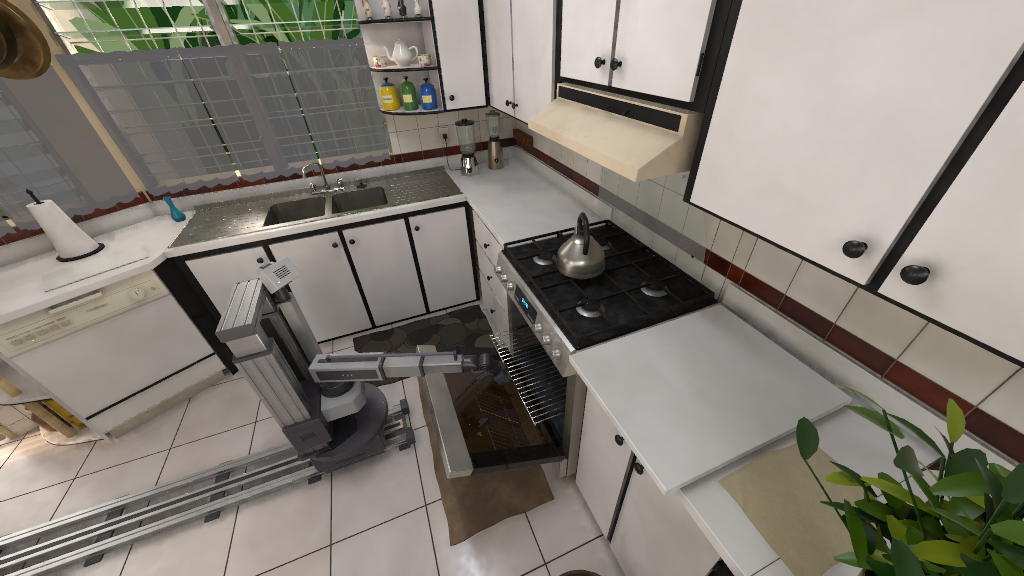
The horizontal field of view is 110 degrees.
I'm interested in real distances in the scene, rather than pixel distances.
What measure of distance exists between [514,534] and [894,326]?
153.5 centimetres

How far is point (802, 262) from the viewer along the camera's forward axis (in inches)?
43.22

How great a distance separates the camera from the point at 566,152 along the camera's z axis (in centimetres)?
224.4

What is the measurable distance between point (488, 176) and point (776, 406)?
2210 mm

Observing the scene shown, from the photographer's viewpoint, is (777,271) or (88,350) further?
(88,350)

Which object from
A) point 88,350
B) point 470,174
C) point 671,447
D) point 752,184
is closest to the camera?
point 752,184

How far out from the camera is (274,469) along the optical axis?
6.075ft

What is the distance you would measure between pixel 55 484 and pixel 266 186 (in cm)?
192.4

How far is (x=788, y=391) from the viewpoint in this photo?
3.387 feet

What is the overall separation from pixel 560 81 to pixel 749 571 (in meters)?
1.71

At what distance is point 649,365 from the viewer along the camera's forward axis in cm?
113.0

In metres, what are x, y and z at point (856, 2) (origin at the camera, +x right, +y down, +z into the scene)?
(0.579, -0.480, 0.609)

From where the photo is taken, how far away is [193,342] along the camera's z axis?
2139 mm

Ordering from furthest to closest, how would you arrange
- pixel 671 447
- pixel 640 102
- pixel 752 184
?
pixel 640 102, pixel 671 447, pixel 752 184

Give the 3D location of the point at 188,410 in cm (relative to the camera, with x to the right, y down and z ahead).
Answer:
(-196.4, 74.4, 220.0)

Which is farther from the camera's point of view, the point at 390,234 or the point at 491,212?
the point at 390,234

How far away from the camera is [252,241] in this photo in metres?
2.06

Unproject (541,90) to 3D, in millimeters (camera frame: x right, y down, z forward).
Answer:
(138, -926, 1698)

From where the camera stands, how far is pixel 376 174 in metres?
2.67

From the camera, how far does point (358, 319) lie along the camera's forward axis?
2609 millimetres

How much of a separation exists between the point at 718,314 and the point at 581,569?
116.6 cm

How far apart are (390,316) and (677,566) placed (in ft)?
7.33
